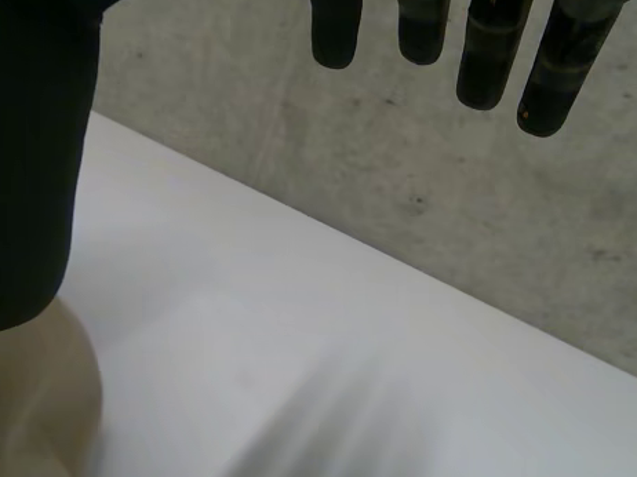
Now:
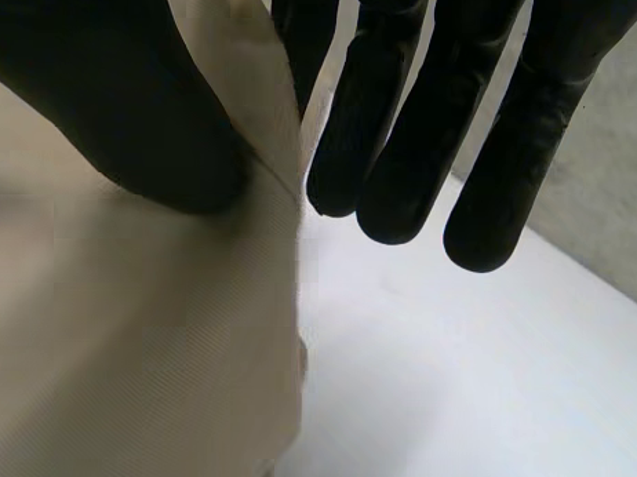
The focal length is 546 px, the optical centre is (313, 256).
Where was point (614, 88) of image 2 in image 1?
[453, 116]
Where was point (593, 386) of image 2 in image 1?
[481, 426]
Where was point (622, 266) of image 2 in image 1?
[497, 285]
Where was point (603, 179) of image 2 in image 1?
[462, 204]
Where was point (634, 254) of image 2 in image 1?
[506, 271]
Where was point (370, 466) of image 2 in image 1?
out of view
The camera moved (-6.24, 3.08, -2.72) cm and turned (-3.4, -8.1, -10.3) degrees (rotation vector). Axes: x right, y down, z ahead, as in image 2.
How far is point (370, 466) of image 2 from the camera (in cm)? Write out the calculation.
Match in image 1: out of view, so can't triangulate
Depth ≈ 32.2 cm
